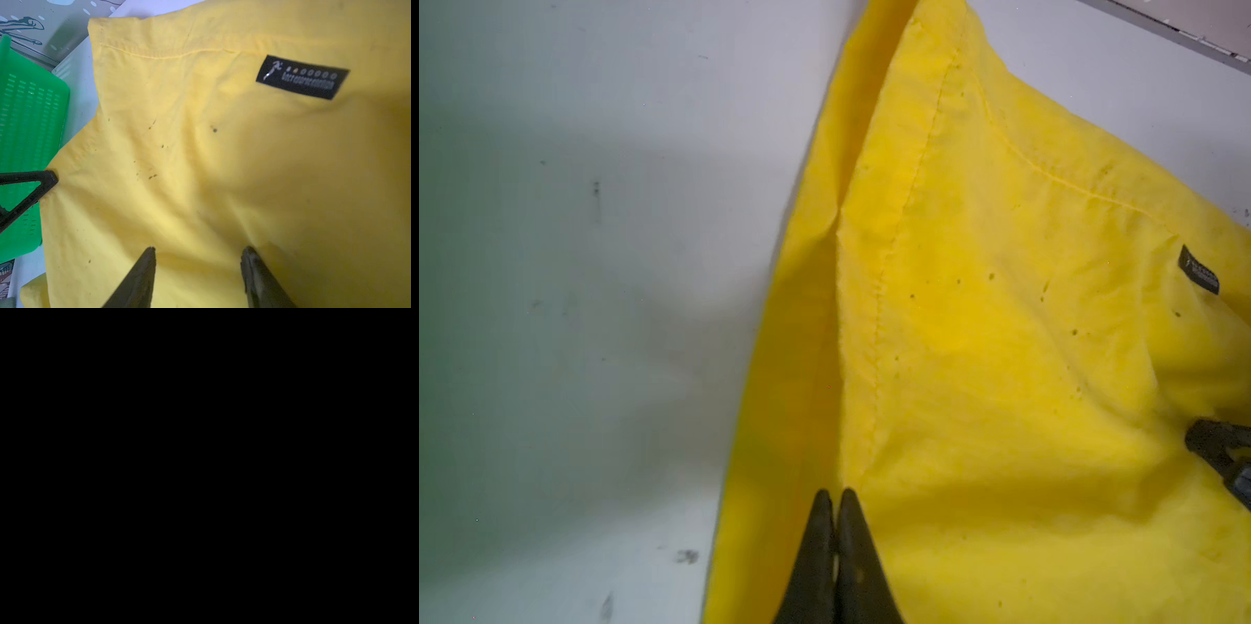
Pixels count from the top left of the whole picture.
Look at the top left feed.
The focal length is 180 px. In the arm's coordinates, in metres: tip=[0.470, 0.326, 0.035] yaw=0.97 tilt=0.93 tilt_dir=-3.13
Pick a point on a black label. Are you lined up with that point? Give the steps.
Black label: pixel (302, 76)
Going straight down, the gripper lands at: (215, 249)
Error right in the picture ≈ 0.058 m
Error up in the picture ≈ 0.085 m
Picture right, in the arm's axes = (cos(yaw), sin(yaw)) = (cos(0.97), sin(0.97)) = (0.565, 0.825)
Picture up, in the arm's axes = (-sin(yaw), cos(yaw)) = (-0.825, 0.565)
Move = error right × picture right + error up × picture up = 0.058 × (0.565, 0.825) + 0.085 × (-0.825, 0.565) = (-0.037, 0.096) m
Goal = tip + move = (0.470, 0.326) + (-0.037, 0.096) = (0.433, 0.422) m
Length of the move = √((-0.037)² + 0.096²) = 0.103 m
Lined up (within 0.02 m)? 0.103 ≥ 0.02, so no
